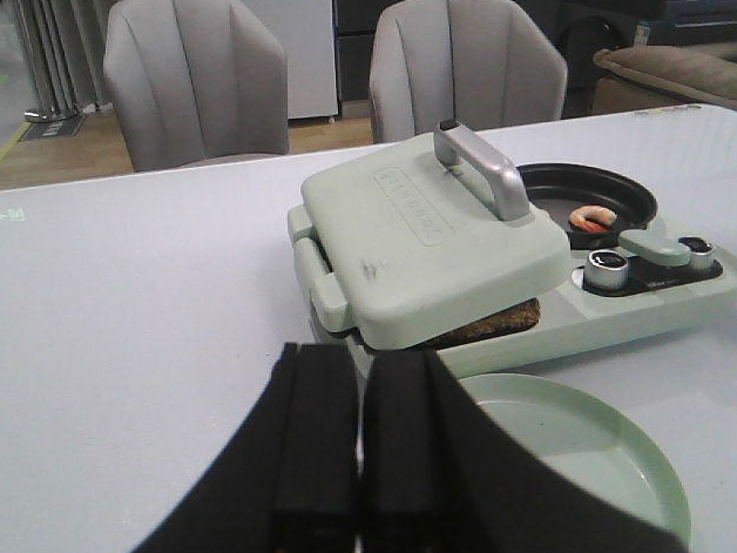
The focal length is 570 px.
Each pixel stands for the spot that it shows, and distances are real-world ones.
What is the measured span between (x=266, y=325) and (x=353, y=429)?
463 millimetres

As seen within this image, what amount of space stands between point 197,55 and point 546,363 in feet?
4.78

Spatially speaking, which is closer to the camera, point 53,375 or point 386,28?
point 53,375

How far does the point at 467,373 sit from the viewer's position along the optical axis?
0.44 metres

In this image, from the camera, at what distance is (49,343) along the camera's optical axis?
0.53 metres

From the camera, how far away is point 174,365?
1.645 feet

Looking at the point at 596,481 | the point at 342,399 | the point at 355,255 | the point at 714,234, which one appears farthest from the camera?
the point at 714,234

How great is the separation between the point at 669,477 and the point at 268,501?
0.37 m

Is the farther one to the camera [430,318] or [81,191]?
[81,191]

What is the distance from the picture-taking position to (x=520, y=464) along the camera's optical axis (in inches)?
2.97

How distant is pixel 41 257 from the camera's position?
2.185ft

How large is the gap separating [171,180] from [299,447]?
82.6 cm

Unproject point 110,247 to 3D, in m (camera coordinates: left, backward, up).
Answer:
(0.303, -0.680, 0.035)

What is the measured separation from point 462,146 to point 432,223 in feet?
0.24

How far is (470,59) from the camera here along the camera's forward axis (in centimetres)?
138.7

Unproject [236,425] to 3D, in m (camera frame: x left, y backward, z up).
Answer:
(0.099, -0.440, -0.112)

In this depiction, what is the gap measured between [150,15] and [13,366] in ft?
4.28

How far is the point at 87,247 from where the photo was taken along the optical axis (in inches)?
26.82

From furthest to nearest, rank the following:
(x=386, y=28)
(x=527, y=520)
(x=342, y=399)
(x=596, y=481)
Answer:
(x=386, y=28) → (x=596, y=481) → (x=342, y=399) → (x=527, y=520)

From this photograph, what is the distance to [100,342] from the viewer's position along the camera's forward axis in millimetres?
533

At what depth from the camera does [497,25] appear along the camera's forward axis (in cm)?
136.0

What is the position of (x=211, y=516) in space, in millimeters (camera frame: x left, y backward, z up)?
(18, -68, -27)

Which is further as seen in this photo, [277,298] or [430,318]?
[277,298]
